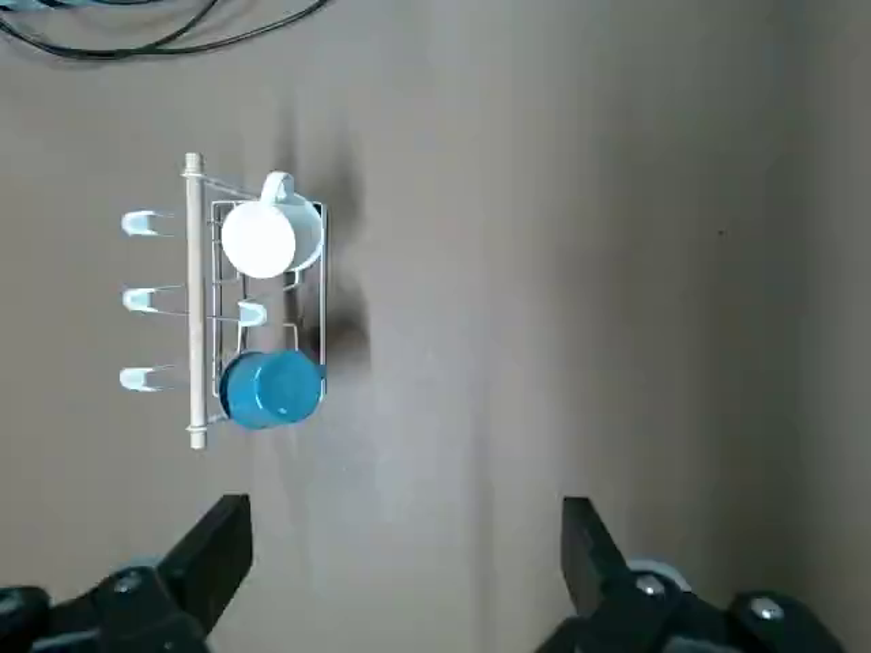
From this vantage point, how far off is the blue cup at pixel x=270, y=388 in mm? 457 millimeters.
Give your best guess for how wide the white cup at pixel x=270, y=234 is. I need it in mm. 88 millimeters.
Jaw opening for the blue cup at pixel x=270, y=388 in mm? 90 millimeters.
